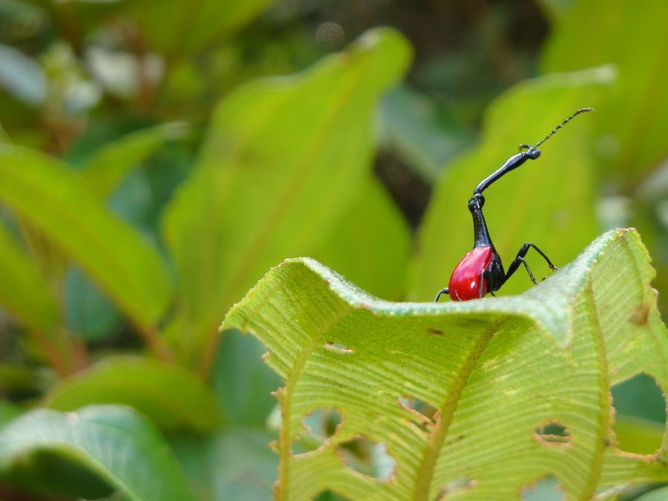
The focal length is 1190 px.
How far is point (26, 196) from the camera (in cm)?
22.5
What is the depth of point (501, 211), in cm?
21.8
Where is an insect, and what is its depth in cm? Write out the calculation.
Position in the image: (483, 251)
Edges: (465, 299), (579, 109)
Span in the image = sqrt((579 - 465)^2 + (299 - 109)^2) = 222 px
Real span: about 2.8 cm
Depth = focal length * real span / span in the image = 1190 * 2.8 / 222 = 15.0 cm
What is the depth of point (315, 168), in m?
0.239
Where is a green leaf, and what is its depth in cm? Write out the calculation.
Position in the image: (276, 175)
Edges: (182, 335), (385, 29)
Span in the image = sqrt((385 - 182)^2 + (335 - 29)^2) = 367 px
Real span: about 7.4 cm
Depth = focal length * real span / span in the image = 1190 * 7.4 / 367 = 24.0 cm
